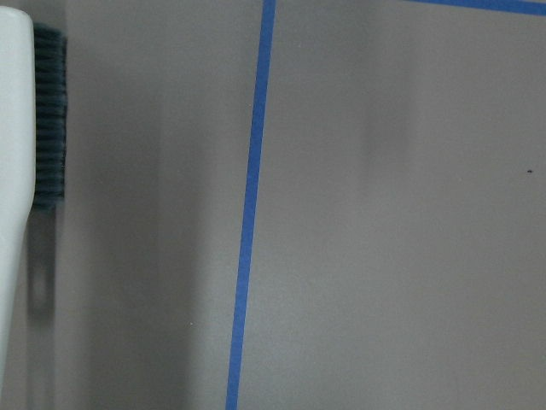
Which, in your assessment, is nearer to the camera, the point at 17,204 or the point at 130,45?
the point at 17,204

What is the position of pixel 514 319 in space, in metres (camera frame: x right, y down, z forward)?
(0.207, 0.100, 0.338)

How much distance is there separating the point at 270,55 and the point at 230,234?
5.90 inches

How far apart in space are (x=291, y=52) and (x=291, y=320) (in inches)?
8.79

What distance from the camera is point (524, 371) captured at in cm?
34.1

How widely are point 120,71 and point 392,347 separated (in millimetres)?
325

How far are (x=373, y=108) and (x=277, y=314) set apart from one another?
19.0cm

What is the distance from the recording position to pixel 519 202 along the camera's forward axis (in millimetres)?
330

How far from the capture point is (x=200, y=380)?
342mm

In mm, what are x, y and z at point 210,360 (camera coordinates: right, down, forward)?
(-55, 136, 340)

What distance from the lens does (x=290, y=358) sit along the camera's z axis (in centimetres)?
34.0

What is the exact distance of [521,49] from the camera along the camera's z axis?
1.049ft

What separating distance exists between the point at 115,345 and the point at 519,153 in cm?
37.7

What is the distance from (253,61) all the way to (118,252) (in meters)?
0.19

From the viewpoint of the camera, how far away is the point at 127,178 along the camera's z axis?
328 mm

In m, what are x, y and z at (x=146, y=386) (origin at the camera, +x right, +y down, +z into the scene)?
(-0.111, 0.159, 0.342)

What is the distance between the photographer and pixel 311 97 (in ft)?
1.06

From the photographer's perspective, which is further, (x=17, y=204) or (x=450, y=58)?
(x=450, y=58)

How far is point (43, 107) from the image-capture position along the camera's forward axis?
1.019 feet

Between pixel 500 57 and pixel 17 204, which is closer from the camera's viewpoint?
pixel 17 204

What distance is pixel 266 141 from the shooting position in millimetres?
325
